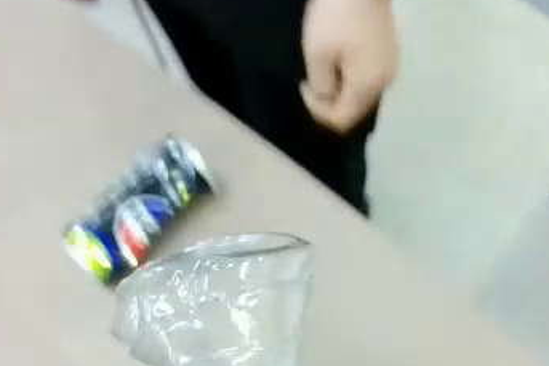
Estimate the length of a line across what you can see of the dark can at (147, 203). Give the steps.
Real size ≈ 11.0 cm
Opposite edges: (83, 266), (199, 154)
Size in the image = sqrt((199 - 83)^2 + (266 - 154)^2) = 161 px
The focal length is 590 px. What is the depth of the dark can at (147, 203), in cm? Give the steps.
Distance from the camera = focal length * real size / size in the image = 590 * 11.0 / 161 = 40.3 cm
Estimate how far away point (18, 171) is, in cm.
46.9
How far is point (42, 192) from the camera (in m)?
0.46
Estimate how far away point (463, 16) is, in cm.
145.4
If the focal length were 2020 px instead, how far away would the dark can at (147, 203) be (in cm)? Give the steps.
Distance from the camera = focal length * real size / size in the image = 2020 * 11.0 / 161 = 138.0 cm
